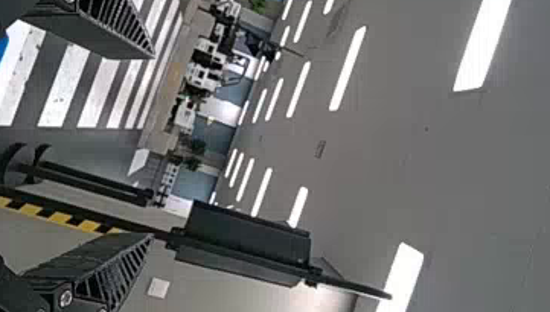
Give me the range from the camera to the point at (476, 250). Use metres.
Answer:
1.81m
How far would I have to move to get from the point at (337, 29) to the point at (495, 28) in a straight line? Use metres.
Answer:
3.52m
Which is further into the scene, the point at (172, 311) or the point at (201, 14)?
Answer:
the point at (201, 14)
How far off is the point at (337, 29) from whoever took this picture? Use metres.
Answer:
5.44m
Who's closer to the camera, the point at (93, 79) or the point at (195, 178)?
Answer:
the point at (93, 79)
